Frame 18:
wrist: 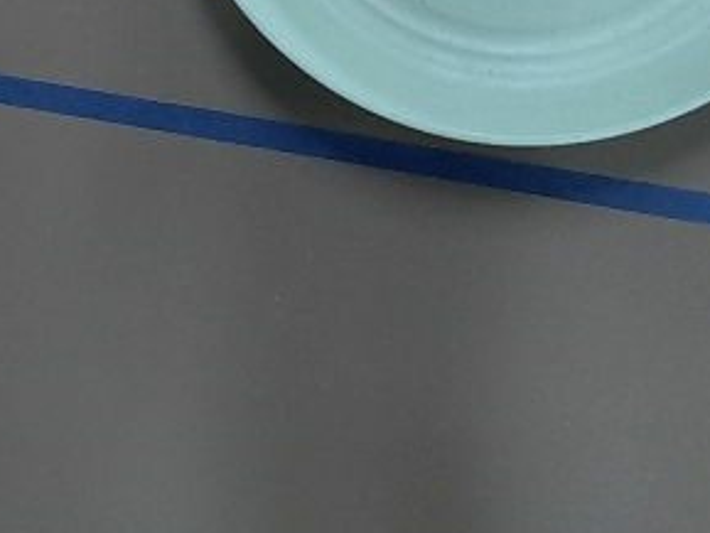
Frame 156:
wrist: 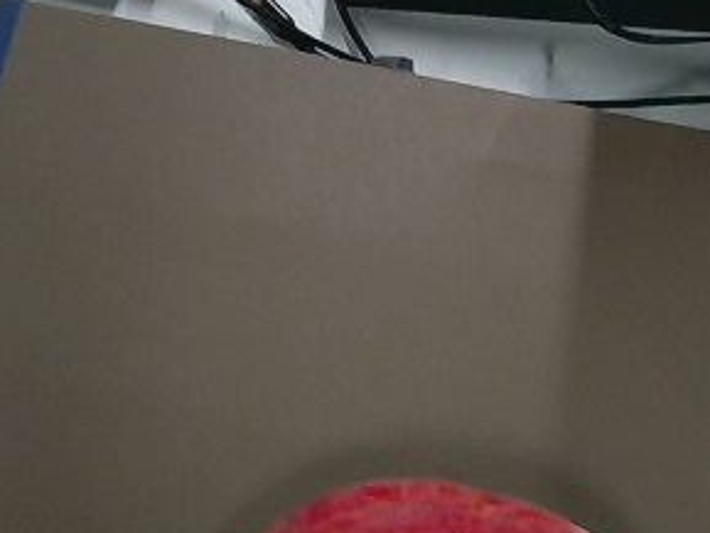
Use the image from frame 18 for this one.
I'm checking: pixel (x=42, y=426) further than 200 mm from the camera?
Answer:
Yes
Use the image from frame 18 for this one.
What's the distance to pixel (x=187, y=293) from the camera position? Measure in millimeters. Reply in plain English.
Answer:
Pixel (x=187, y=293) appears at a camera distance of 393 mm.
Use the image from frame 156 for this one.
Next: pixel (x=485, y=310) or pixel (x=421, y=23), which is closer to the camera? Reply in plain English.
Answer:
From the camera's viewpoint, the closer of pixel (x=485, y=310) and pixel (x=421, y=23) is pixel (x=485, y=310).
